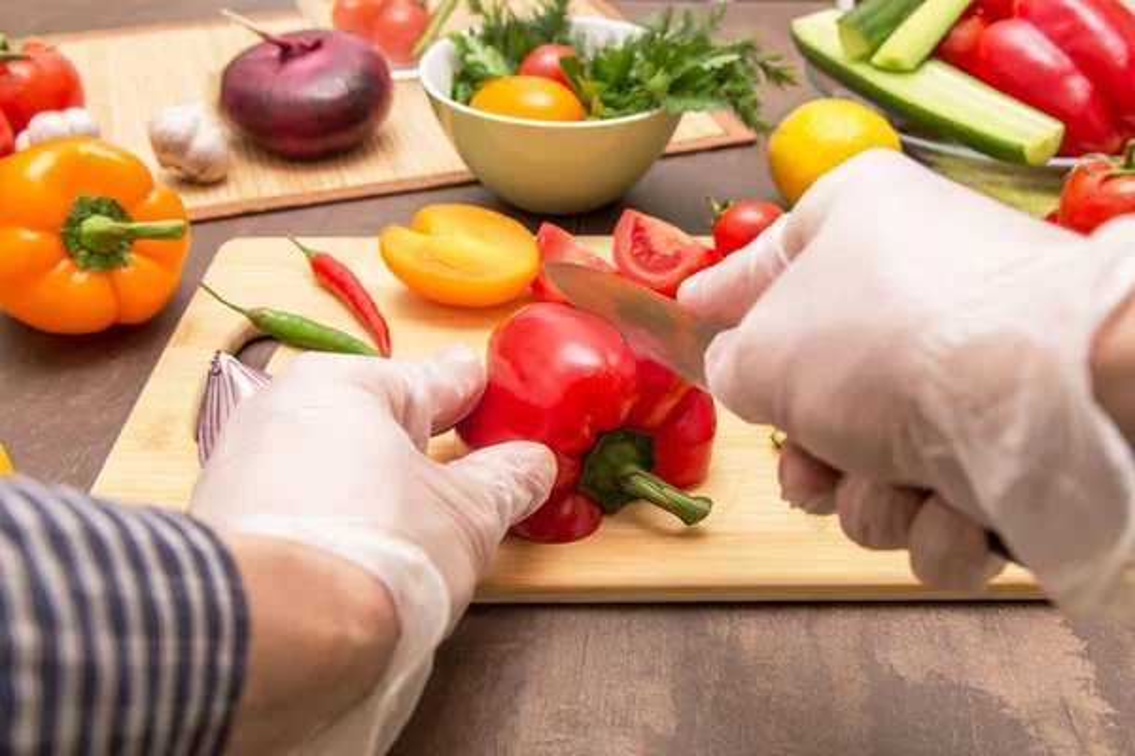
**Does the width of the red onion at 305,91 exceed 2 in? Answer in JSON.**
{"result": true}

**dist the chopped vegetable at 935,99 to the kitchen knife at 657,329 in inches? Roughly is fine. Answer in JSON.**
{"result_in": 11}

**Do you know how wide the red bell pepper at 593,420 is in inches? Roughly is fine. Answer in JSON.**
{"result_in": 3}

**Please give distance of the white ceramic bowl at 549,144 from the red onion at 305,91. Use inches. Roughly is fine. Answer in JSON.**
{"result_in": 6}

**Which is at a greater distance from the camera, the green chili pepper at 297,329 or the kitchen knife at 657,329? Answer in JSON.**
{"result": "green chili pepper"}

**What is the Euclidean distance between the red bell pepper at 593,420 and the green chili pepper at 297,329 in inches? Roughly is fine. Answer in JSON.**
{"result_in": 6}

**How far does the green chili pepper at 297,329 extend at its longest in inches? Roughly is fine. Answer in JSON.**
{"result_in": 3}

**Which is closer to the camera if you compare the red bell pepper at 593,420 and the chopped vegetable at 935,99? Answer in JSON.**
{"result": "red bell pepper"}

